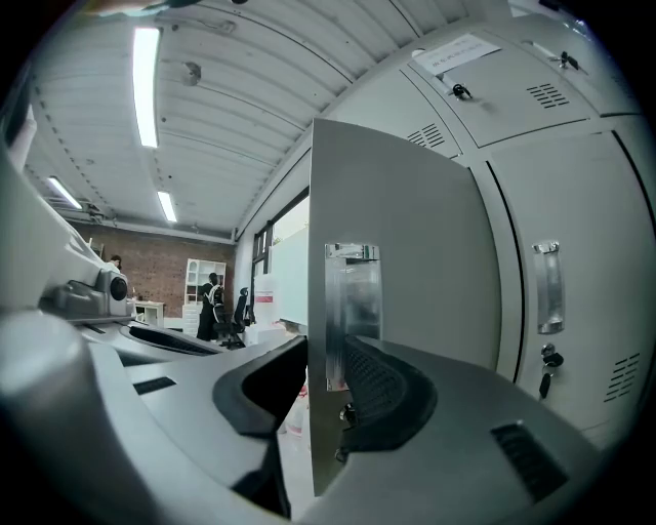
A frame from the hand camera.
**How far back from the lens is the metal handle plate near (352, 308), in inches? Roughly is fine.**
4 inches from the camera.

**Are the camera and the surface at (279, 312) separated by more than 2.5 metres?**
no

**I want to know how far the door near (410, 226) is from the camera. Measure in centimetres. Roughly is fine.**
About 12 centimetres from the camera.

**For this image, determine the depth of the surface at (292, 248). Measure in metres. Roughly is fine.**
The surface at (292, 248) sits about 2.22 metres away.

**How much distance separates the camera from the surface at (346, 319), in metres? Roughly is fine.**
Depth: 0.11 metres.

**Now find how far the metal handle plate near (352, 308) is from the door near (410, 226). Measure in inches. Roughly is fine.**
Close to 3 inches.

